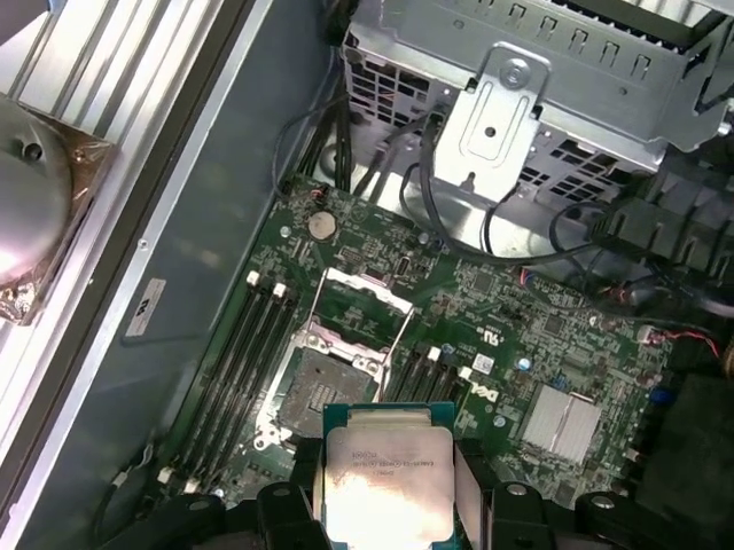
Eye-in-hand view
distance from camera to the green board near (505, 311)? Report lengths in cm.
32.5
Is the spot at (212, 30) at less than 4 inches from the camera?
no
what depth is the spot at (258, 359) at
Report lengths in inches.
12.8
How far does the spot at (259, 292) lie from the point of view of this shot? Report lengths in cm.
32.3
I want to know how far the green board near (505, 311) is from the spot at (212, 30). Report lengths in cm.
24.8
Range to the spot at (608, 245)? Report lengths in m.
0.273
